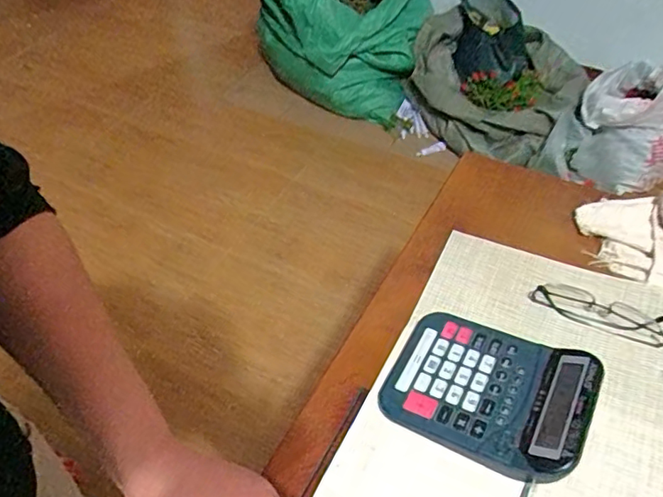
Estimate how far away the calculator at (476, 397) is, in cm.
51.7
